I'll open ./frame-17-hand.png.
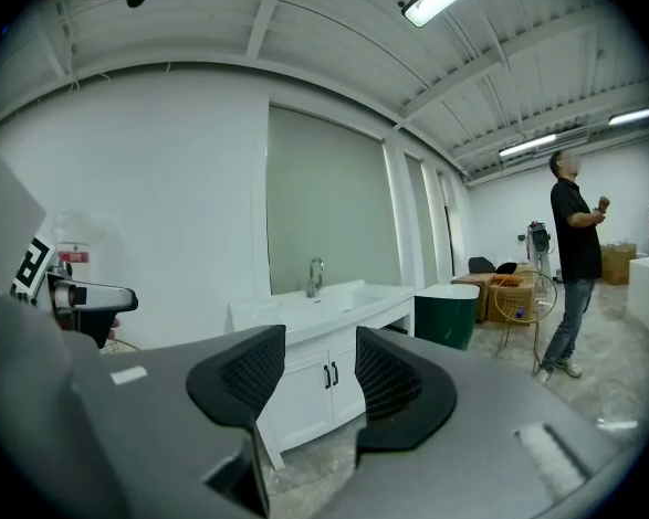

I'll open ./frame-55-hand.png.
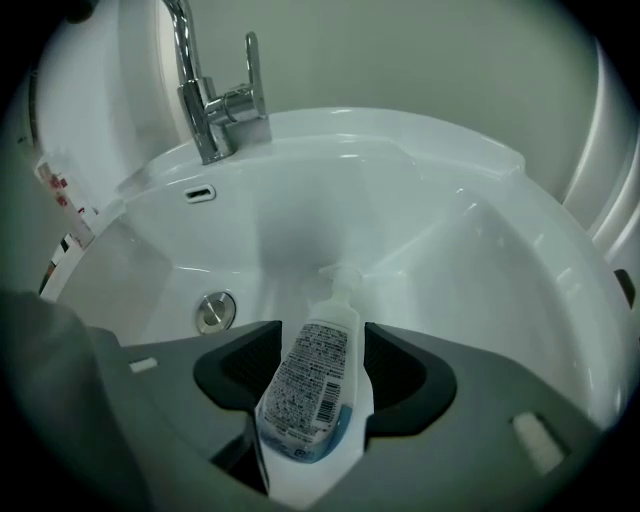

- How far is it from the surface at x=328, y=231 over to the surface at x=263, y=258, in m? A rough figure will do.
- roughly 0.1 m
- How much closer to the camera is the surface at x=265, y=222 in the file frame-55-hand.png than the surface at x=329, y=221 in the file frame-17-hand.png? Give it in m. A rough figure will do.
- 1.3 m
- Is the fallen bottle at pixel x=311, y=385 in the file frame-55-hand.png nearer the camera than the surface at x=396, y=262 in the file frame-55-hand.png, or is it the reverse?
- the fallen bottle at pixel x=311, y=385 in the file frame-55-hand.png
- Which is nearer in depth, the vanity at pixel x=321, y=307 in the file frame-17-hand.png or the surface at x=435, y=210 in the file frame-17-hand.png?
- the vanity at pixel x=321, y=307 in the file frame-17-hand.png
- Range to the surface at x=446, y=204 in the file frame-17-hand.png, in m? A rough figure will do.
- roughly 2.7 m
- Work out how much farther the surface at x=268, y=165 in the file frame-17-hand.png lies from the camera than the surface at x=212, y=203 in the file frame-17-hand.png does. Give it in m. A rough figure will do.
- roughly 0.3 m
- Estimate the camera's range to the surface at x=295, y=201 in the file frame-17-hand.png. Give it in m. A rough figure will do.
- roughly 1.3 m
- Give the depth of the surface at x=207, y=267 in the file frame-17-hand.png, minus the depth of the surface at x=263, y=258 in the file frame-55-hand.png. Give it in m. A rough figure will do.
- 0.6 m
